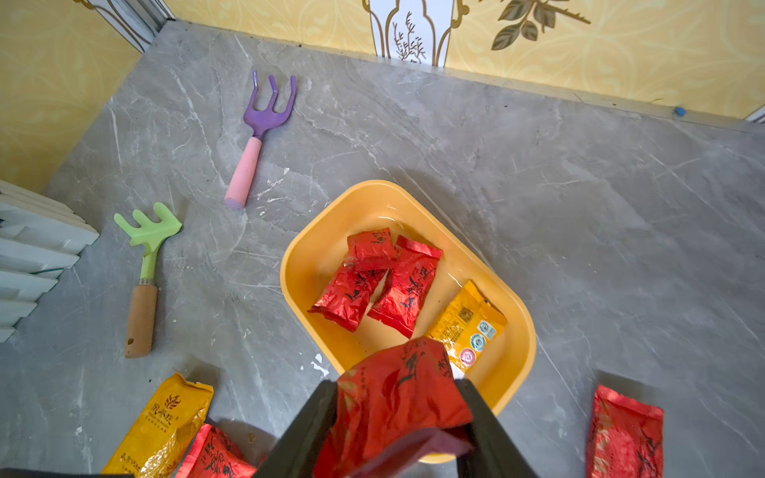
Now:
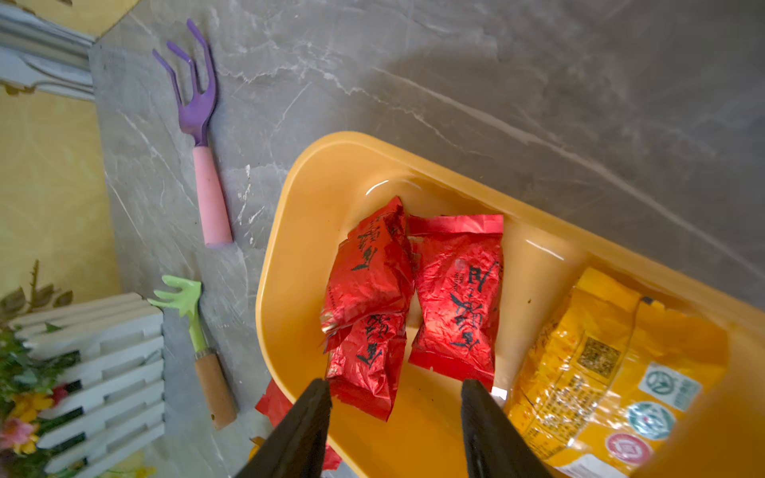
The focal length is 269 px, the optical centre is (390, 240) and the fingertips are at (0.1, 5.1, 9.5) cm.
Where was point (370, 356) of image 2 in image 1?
[354, 296]
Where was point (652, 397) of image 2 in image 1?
[480, 332]
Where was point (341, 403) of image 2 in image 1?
[325, 318]
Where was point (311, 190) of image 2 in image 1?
[353, 202]
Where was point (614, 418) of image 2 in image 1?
[465, 340]
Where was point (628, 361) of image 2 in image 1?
[475, 317]
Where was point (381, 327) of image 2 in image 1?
[364, 284]
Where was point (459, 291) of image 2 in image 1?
[414, 276]
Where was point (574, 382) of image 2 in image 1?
[454, 324]
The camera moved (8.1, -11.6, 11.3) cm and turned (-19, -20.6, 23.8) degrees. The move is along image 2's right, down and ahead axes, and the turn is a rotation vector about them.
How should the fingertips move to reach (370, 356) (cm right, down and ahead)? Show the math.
In image 1: (354, 296)
Lens distortion: small
Corrected for the turn = (354, 296) rotated by (19, 20.6, -23.8) degrees = (457, 197)
Parallax in y = 197 - 356 = -159 px
Pixels from centre = 197 - 240 = -43 px
Depth = (focal length * move down - pixels from centre * move ahead) / parallax = (269 * (-11.6) - (-43) * 11.3) / (-159) = (-3120.4 - (-485.9)) / (-159) = -2634.5 / (-159) = 16.6 cm
Right of the camera: about -1.2 cm
Down from the camera: about 6.7 cm
From the fingertips = (right, down, depth) - fingertips = (-1.2, 6.7, 16.6) - (0.1, 5.1, 9.5) = (-1.3, 1.6, 7.1) cm
Would the fingertips close on that exact spot? no
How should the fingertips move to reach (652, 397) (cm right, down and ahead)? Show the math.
In image 1: (480, 332)
Lens distortion: small
Corrected for the turn = (480, 332) rotated by (19, 20.6, -23.8) degrees = (619, 176)
Parallax in y = 176 - 397 = -221 px
Pixels from centre = 176 - 240 = -64 px
Depth = (focal length * move down - pixels from centre * move ahead) / parallax = (269 * (-11.6) - (-64) * 11.3) / (-221) = (-3120.4 - (-723.2)) / (-221) = -2397.2 / (-221) = 10.8 cm
Right of the camera: about 10.5 cm
Down from the camera: about 5.9 cm
From the fingertips = (right, down, depth) - fingertips = (10.5, 5.9, 10.8) - (0.1, 5.1, 9.5) = (10.4, 0.8, 1.3) cm
Would the fingertips close on that exact spot? no
